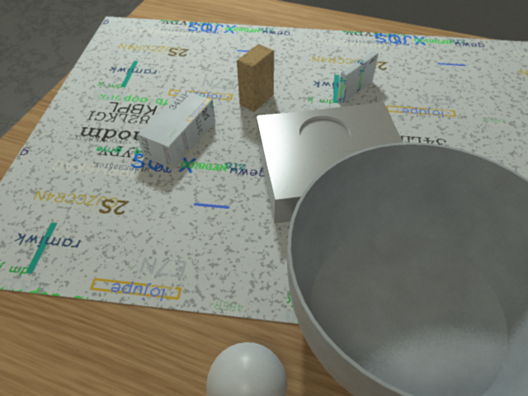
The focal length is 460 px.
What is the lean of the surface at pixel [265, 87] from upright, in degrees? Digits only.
0
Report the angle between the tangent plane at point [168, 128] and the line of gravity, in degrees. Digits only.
90
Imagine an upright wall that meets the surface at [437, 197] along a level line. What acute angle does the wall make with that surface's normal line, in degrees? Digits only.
77
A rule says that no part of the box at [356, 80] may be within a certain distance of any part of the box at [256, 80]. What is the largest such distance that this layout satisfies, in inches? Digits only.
3.0
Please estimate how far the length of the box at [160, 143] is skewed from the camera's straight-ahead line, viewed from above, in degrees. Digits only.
29
